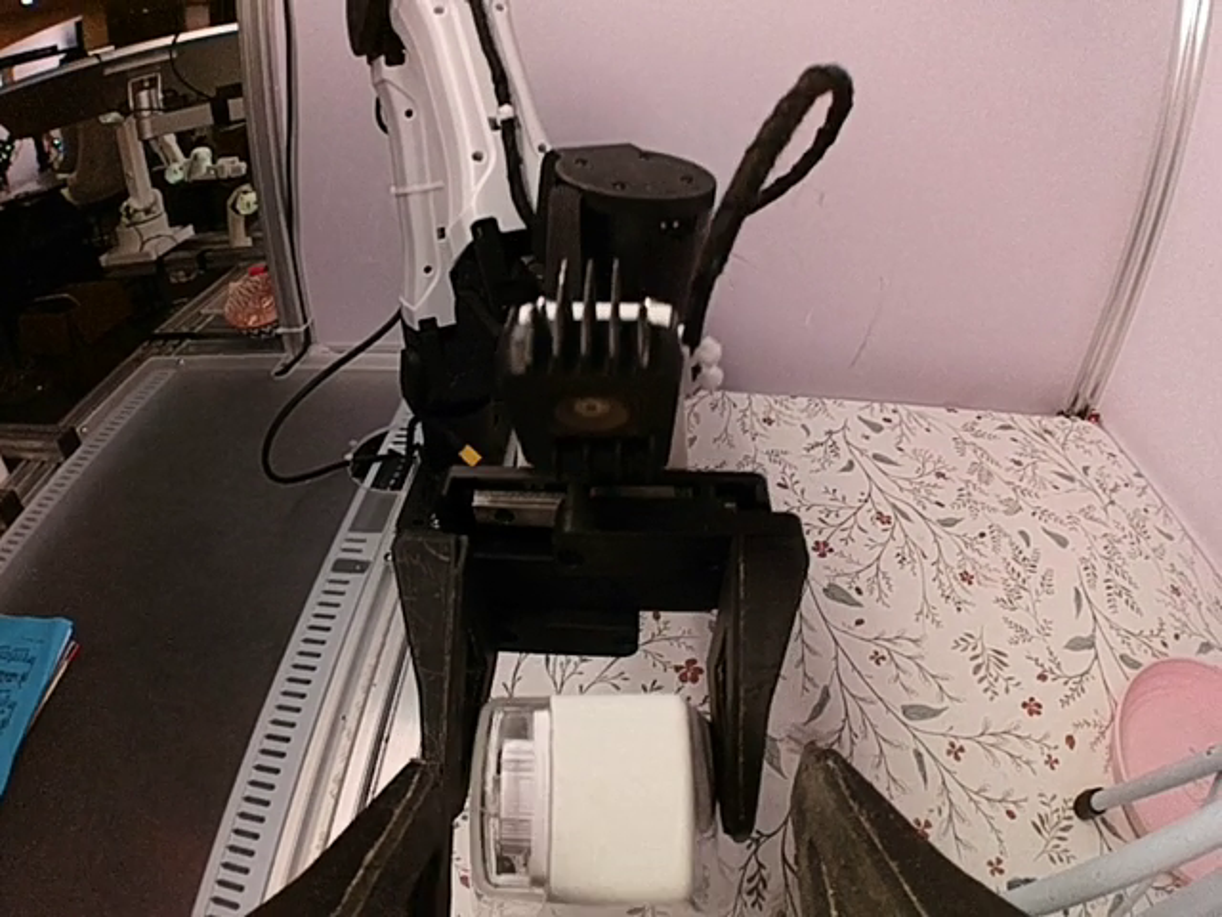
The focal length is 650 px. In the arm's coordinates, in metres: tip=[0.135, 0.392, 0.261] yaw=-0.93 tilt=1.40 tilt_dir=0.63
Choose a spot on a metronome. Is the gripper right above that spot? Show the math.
Metronome: at (611, 805)
Spot straight below the gripper: (620, 813)
Offset right in the picture ≈ -0.001 m
Offset up in the picture ≈ 0.002 m
Picture right, in the arm's axes = (cos(yaw), sin(yaw)) = (cos(-0.93), sin(-0.93)) = (0.598, -0.802)
Picture up, in the arm's axes = (-sin(yaw), cos(yaw)) = (0.802, 0.598)
Move = offset right · picture right + offset up · picture up = -0.001 · (0.598, -0.802) + 0.002 · (0.802, 0.598) = (0.001, 0.002) m
Goal = tip + move = (0.135, 0.392) + (0.001, 0.002) = (0.136, 0.394) m
Distance to move = √(0.001² + 0.002²) = 0.002 m
Lined up (within 0.02 m)? 0.002 < 0.02, so yes
